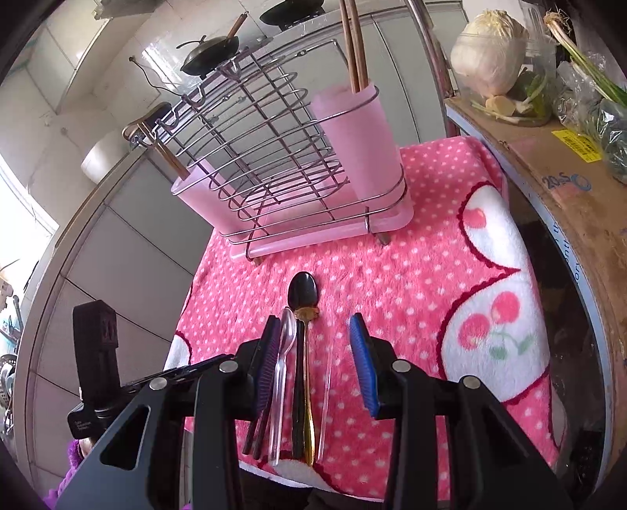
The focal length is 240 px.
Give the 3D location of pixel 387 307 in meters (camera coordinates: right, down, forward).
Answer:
(0.072, 0.049, 0.228)

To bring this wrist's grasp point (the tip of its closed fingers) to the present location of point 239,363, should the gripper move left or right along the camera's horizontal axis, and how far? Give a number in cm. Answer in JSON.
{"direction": "left", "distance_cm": 2.9}

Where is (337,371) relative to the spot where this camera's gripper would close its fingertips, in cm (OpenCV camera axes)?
(2.1, 7.3, 8.7)

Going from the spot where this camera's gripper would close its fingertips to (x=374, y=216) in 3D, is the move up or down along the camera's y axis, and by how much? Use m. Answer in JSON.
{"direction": "up", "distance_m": 0.082}

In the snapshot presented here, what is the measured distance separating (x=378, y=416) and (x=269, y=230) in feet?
0.930

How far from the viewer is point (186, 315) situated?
0.368 m

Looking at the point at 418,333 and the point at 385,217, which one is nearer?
the point at 418,333

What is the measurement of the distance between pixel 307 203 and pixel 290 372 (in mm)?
212

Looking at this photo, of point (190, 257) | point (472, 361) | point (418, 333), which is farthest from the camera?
point (190, 257)

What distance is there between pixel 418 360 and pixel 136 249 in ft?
3.490

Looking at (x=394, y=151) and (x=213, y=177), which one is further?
(x=213, y=177)

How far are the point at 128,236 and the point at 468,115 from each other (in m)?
1.163

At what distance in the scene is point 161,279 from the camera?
0.920 m

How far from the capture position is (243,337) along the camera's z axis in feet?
0.960

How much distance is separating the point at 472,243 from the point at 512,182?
149mm

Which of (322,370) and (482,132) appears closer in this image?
(322,370)

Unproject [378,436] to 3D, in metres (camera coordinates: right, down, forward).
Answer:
(0.055, 0.153, 0.161)

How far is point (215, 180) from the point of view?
0.888 ft

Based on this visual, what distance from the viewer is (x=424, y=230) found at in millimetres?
257

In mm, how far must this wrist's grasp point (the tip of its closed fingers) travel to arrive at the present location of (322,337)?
125

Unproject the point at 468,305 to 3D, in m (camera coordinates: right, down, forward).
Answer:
(0.141, 0.043, 0.186)

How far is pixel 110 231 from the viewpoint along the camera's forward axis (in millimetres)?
710

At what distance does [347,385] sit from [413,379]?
155 mm

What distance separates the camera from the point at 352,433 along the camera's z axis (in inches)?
6.78

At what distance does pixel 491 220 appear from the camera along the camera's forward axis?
0.212 meters

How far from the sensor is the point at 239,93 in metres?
0.748

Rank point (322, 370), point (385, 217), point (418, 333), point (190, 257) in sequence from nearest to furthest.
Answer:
point (418, 333) < point (322, 370) < point (385, 217) < point (190, 257)
